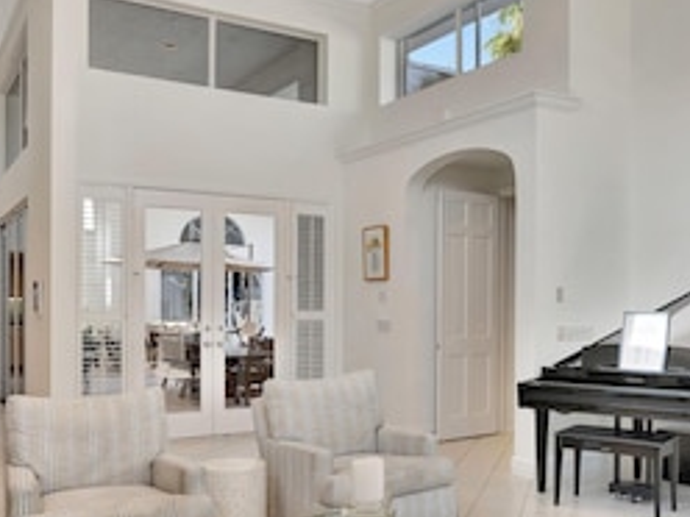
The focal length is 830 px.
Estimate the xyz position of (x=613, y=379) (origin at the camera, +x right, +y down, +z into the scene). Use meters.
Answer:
(1.60, 0.72, 4.70)

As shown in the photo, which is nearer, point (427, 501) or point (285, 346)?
point (427, 501)

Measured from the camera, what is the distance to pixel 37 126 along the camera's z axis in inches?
266

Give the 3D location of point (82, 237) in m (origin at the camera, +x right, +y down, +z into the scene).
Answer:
(-1.96, -0.14, 6.64)

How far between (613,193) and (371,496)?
12.3 feet

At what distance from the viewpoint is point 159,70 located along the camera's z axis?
7150 mm

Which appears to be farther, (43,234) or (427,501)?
(43,234)

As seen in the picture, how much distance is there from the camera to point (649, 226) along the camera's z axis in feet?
17.7

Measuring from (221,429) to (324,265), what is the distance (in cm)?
172

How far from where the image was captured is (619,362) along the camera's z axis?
483 centimetres

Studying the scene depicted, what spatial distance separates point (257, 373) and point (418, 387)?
1524 mm

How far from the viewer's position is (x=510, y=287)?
7.61 meters

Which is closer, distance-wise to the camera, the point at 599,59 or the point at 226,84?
the point at 599,59

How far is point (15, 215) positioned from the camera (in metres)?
8.32

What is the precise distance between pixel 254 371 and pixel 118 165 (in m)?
2.06

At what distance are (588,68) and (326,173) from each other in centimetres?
290

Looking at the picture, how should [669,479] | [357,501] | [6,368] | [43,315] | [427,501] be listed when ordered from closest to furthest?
1. [357,501]
2. [427,501]
3. [669,479]
4. [43,315]
5. [6,368]

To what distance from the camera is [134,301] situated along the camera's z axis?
6930 millimetres

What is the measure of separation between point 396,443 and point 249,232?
3.63 meters

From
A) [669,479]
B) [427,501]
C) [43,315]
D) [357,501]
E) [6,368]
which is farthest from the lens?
[6,368]

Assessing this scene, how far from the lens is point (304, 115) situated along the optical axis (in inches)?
300

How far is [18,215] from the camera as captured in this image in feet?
26.9

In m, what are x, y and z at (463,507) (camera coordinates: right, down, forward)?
(0.68, 1.42, 4.58)
